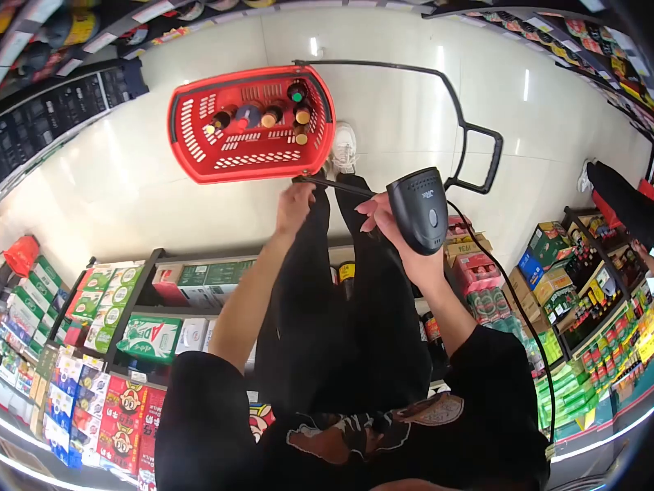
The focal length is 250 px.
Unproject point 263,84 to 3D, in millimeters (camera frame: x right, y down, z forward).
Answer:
(-223, -591, 762)

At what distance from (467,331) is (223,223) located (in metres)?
1.25

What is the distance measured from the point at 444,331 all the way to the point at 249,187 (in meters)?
1.14

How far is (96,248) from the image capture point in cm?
120.6

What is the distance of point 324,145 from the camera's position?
0.66 meters

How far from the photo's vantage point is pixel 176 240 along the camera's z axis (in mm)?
1245

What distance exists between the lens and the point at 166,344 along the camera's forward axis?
0.80 m

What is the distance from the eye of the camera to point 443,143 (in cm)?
92.6

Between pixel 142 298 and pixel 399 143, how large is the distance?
1.44m

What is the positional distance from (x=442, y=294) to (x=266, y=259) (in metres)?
0.30

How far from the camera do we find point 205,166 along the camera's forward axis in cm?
68.9

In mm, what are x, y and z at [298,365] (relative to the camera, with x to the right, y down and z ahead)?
(-54, 243, 465)

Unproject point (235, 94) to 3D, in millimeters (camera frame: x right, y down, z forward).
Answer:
(-329, -558, 761)

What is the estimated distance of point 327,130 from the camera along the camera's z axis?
0.63 m

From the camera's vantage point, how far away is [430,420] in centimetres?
22.7

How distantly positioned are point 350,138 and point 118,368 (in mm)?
2135

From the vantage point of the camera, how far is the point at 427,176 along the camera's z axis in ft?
0.77
